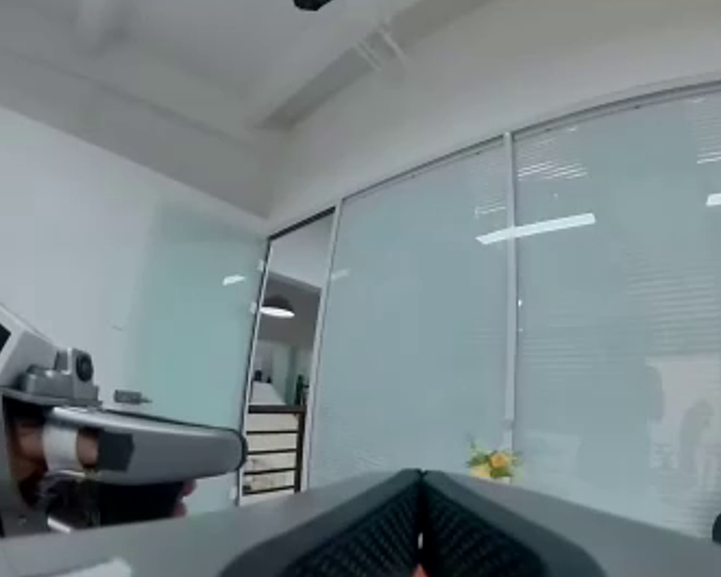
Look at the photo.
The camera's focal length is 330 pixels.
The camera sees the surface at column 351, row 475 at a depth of 1382 mm.
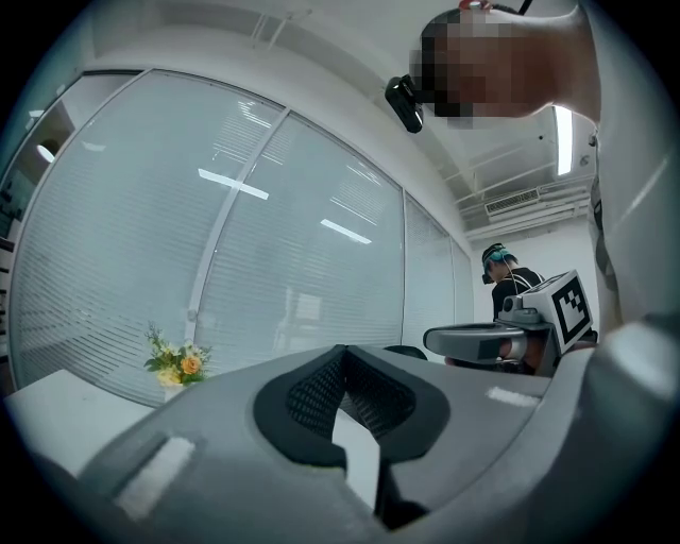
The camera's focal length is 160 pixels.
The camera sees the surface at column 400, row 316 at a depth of 978 mm.
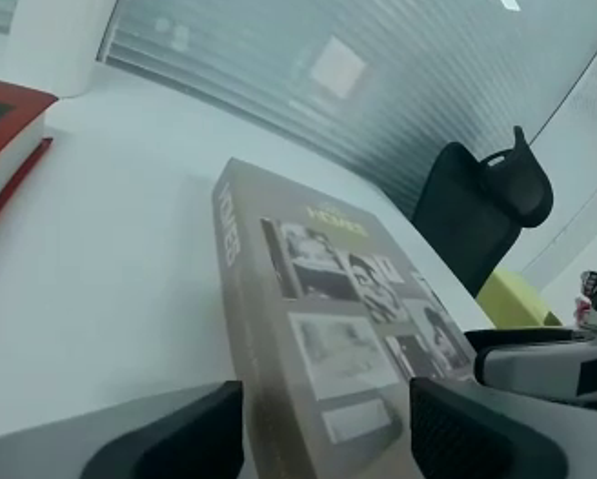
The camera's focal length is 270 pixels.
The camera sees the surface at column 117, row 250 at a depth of 134 mm.
